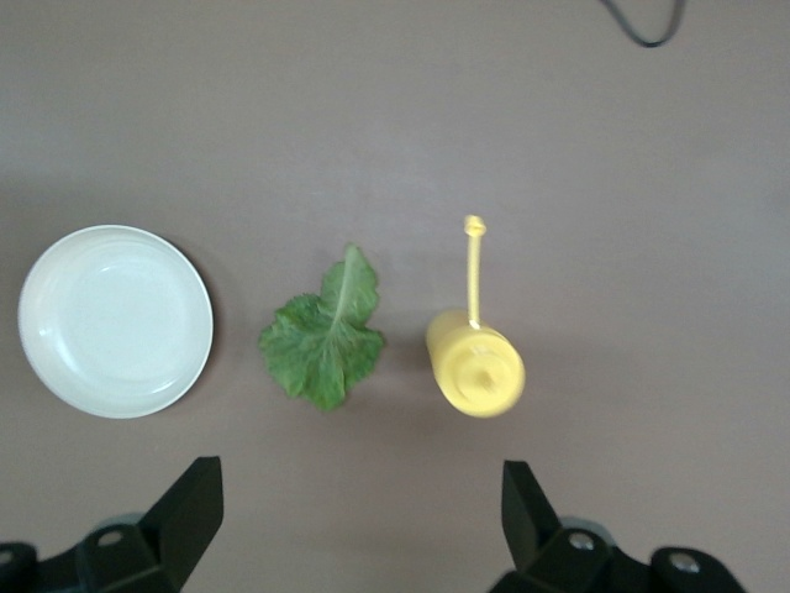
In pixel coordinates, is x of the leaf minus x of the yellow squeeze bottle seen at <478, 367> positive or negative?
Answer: negative
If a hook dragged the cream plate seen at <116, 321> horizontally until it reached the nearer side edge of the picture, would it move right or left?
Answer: left
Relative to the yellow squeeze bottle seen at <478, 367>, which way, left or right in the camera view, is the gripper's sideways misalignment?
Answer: left
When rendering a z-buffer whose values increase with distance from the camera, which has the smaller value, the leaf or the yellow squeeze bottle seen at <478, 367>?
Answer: the yellow squeeze bottle
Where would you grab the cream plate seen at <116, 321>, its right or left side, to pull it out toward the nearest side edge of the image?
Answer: left
